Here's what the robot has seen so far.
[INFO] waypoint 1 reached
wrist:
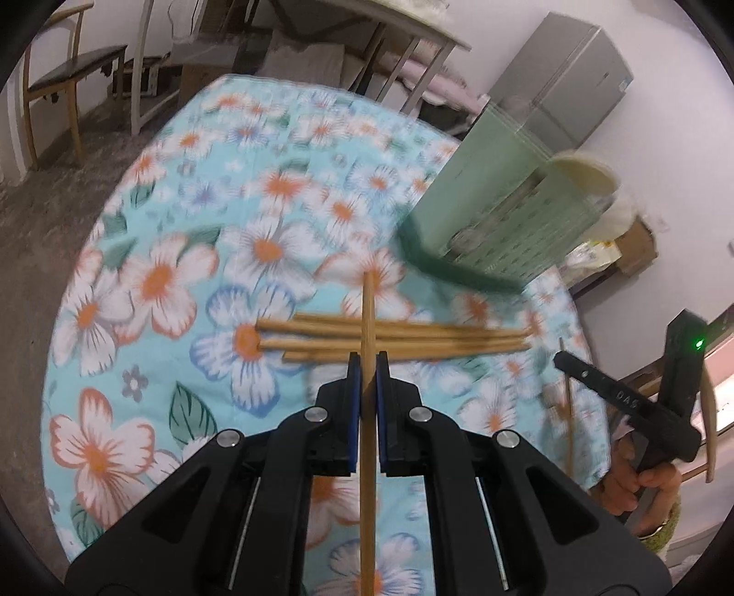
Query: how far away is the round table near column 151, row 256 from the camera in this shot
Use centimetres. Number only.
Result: 12.9
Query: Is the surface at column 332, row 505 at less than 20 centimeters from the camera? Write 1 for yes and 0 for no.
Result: 1
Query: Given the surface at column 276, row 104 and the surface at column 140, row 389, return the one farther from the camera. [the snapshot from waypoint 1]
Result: surface at column 276, row 104
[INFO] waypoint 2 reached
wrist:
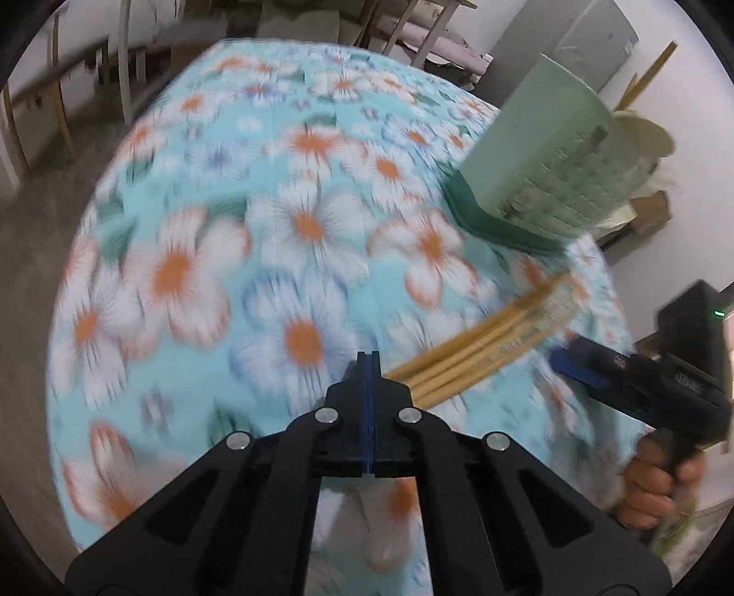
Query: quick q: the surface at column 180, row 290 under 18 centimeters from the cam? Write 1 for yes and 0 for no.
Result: 1
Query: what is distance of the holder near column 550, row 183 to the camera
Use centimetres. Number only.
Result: 15.5
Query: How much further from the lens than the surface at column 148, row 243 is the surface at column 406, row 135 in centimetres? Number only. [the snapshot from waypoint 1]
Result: 21.4
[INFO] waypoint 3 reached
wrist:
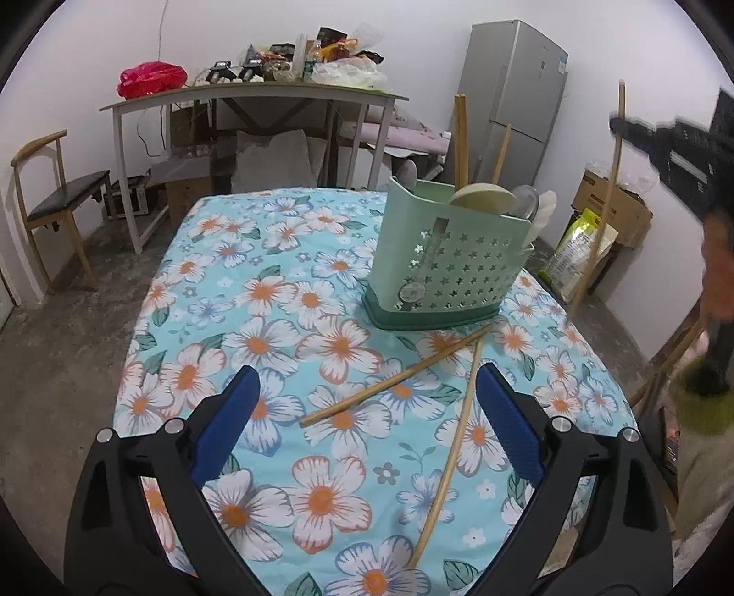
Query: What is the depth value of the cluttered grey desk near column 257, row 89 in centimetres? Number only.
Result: 71.9
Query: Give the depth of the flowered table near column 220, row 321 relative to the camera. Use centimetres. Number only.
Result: 24.2
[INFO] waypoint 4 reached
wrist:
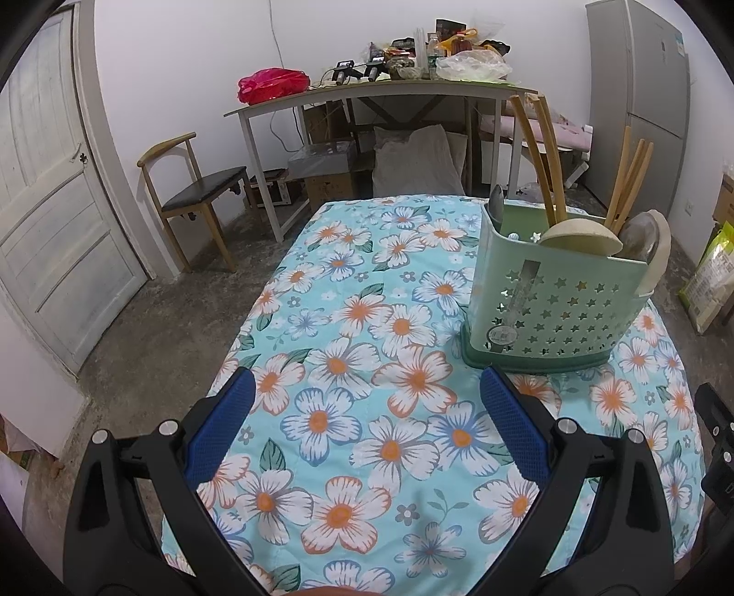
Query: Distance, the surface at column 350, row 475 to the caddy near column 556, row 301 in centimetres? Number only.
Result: 20.6
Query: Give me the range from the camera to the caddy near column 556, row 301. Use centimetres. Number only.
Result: 17.8
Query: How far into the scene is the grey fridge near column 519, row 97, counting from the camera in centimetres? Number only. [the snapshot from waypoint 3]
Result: 142.5
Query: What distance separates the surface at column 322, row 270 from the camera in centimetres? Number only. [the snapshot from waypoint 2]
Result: 12.8
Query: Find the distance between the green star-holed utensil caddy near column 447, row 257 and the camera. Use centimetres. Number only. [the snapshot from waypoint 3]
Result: 24.5
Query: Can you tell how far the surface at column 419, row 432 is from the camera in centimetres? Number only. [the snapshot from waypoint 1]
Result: 7.1
